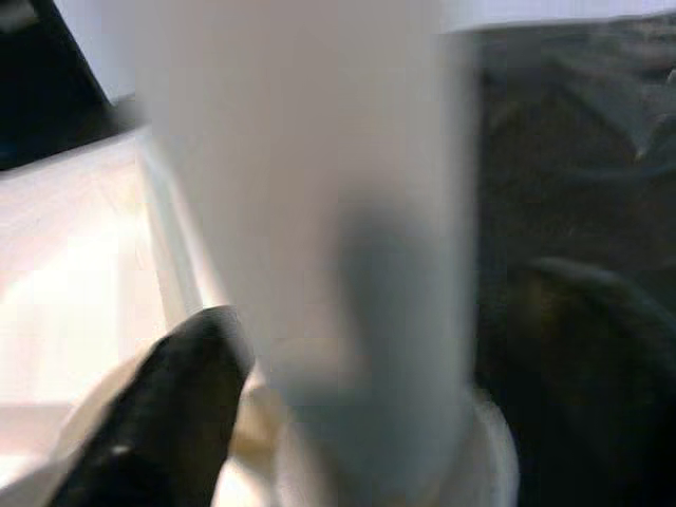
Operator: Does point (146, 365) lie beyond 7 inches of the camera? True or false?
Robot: False
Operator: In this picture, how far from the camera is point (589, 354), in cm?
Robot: Approximately 7.5 centimetres.
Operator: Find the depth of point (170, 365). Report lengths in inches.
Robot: Around 2.8 inches.
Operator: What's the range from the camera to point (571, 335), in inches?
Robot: Approximately 3.1 inches.
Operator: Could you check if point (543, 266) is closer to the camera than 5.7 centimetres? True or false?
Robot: False
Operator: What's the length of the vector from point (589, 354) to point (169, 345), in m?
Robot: 0.075 metres
